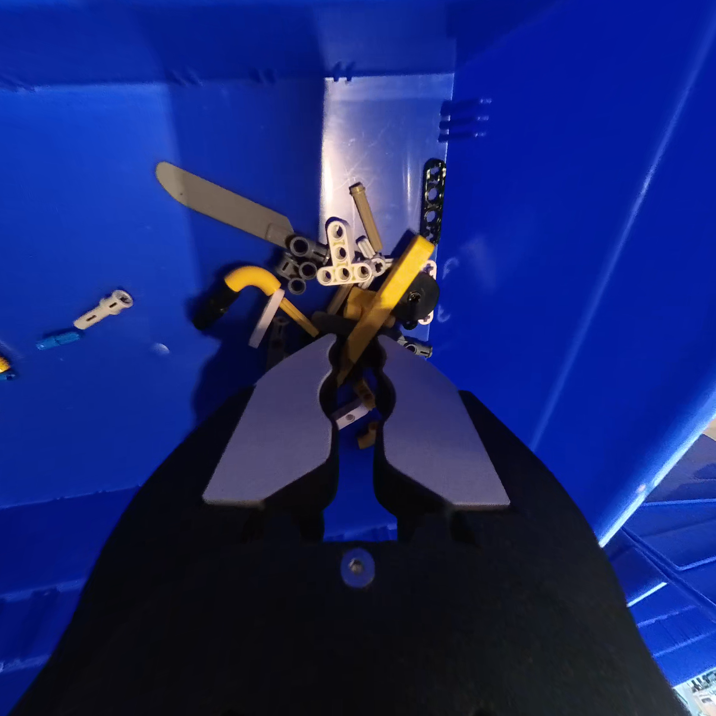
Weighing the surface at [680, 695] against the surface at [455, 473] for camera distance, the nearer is the surface at [455, 473].
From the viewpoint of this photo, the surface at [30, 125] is 91 mm away.
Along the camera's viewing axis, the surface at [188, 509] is 61 mm out.
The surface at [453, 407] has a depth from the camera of 89 mm.
